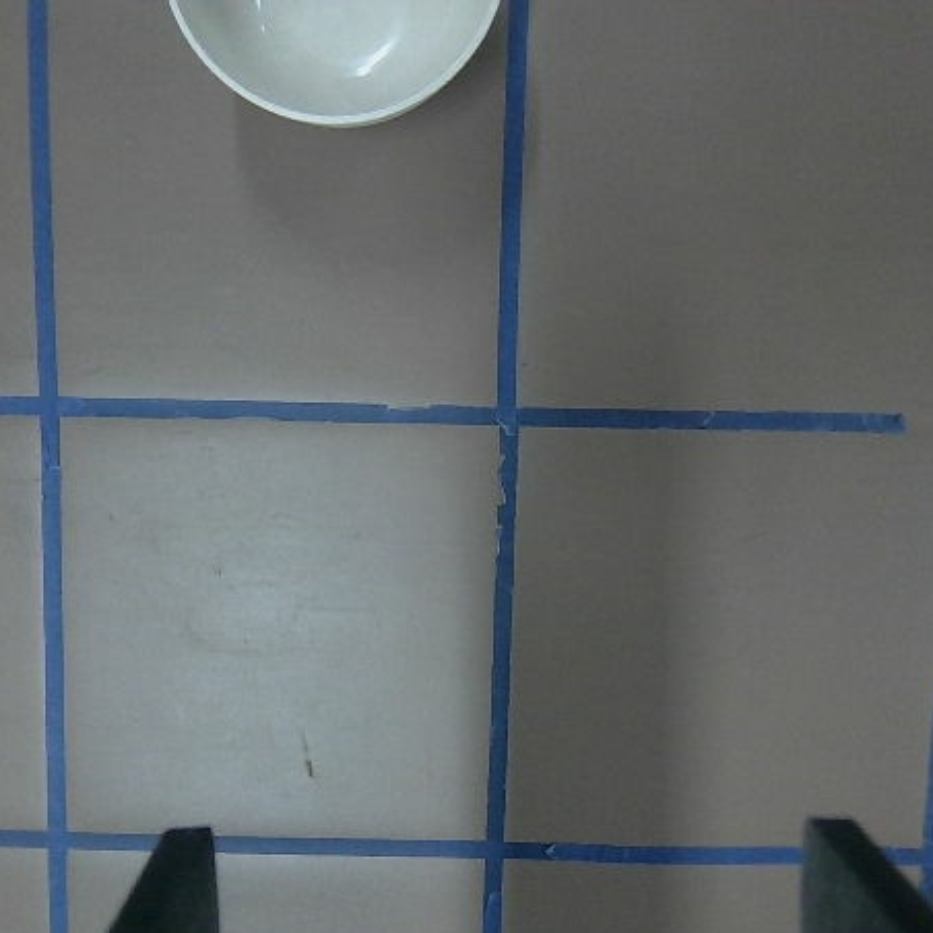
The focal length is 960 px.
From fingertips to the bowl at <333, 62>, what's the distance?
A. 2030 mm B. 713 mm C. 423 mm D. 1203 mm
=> C
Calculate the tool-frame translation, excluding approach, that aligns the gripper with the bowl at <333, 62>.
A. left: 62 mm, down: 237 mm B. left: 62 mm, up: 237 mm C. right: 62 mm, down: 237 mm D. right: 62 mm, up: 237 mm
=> B
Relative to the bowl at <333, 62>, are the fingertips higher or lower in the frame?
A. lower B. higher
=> A
